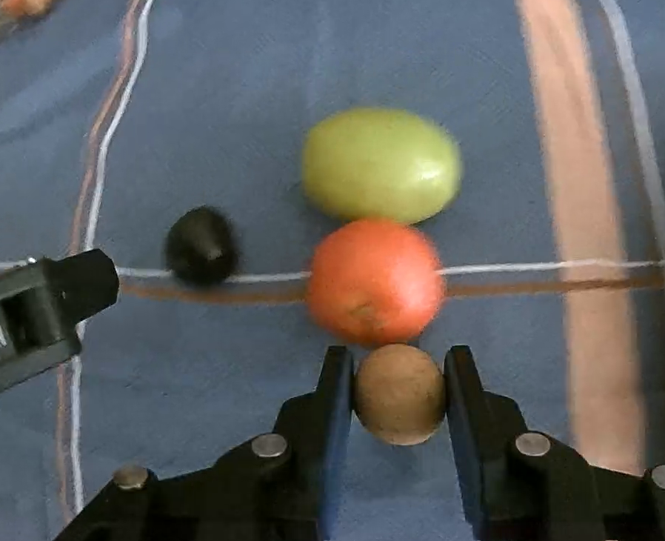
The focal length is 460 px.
Who's farther from the camera here, the small brown round fruit seen at (400, 405) or pixel (592, 407)? Tell me briefly.

I'd go with pixel (592, 407).

I'm trying to figure out how much farther back pixel (113, 339) is than pixel (406, 114). Any idea? Tell me briefly.

Estimated 3.1 cm.

Find the depth of the green fruit seen at (381, 166). Tell me briefly.

Somewhere near 13.1 cm.

